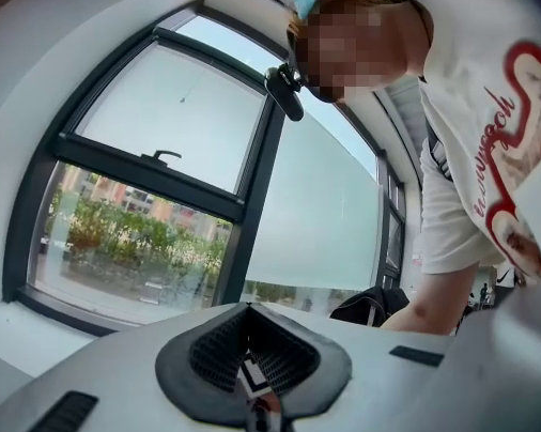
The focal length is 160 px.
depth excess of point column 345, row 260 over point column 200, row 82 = 59.1 centimetres
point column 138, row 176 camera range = 48.4 centimetres
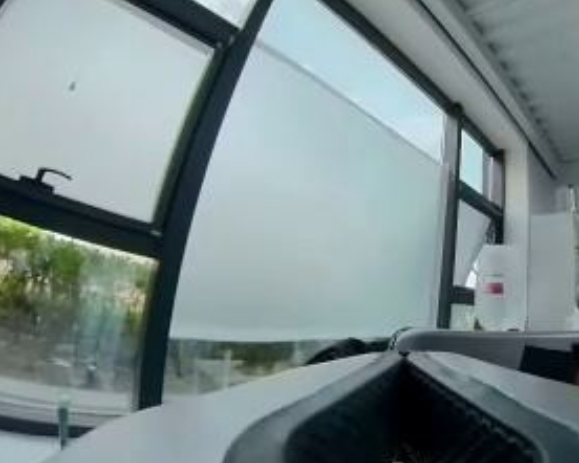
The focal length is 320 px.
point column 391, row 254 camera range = 175.6 centimetres
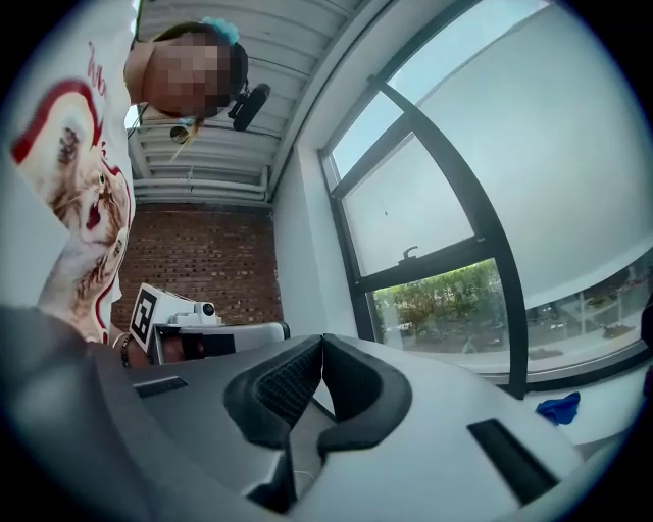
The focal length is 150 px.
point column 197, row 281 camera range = 151.5 centimetres
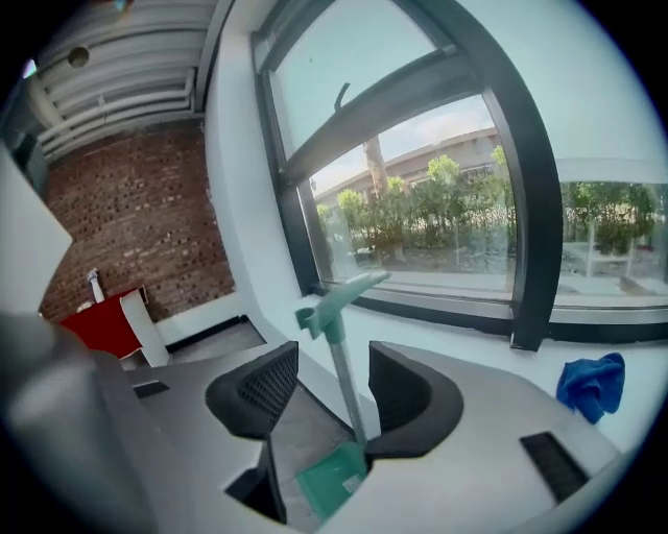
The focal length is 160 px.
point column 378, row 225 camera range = 57.1 centimetres
